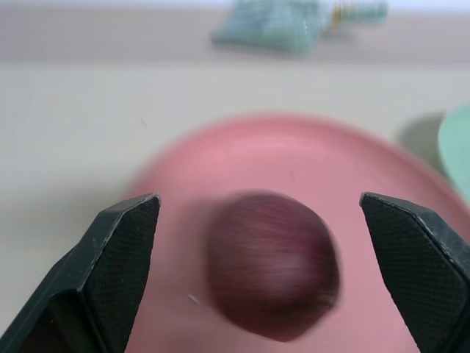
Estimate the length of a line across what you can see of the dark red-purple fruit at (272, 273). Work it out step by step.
Actual size ≈ 5.4 cm
Endpoints: (272, 193), (272, 339)
Size in the image = 339 − 193 = 146 px
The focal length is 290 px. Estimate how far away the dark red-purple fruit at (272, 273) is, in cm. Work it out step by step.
Distance from the camera = focal length × actual size / size in the image = 290 × 5.4 / 146 = 10.7 cm
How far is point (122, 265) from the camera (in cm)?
7.1
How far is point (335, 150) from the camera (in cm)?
20.9
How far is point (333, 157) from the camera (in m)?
0.207
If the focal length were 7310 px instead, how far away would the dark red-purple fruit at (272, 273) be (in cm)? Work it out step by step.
Distance from the camera = focal length × actual size / size in the image = 7310 × 5.4 / 146 = 270.4 cm
